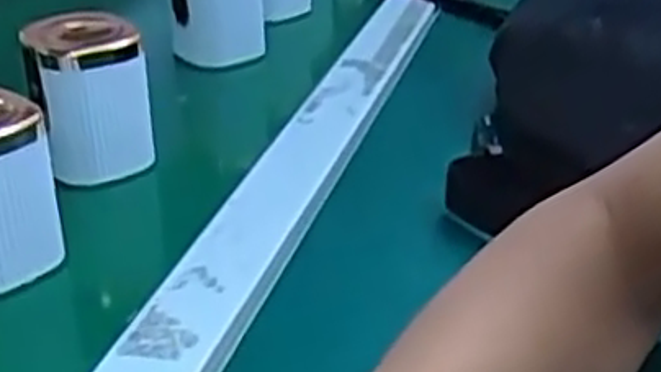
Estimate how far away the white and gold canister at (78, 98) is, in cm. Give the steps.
Endpoints: (74, 11), (107, 184)
True size ≈ 8.7 cm
Apparent size = sqrt((107 - 74)^2 + (184 - 11)^2) = 176 px
Focal length ≈ 1040 px
Depth = focal length * true size / apparent size = 1040 * 8.7 / 176 = 51.4 cm
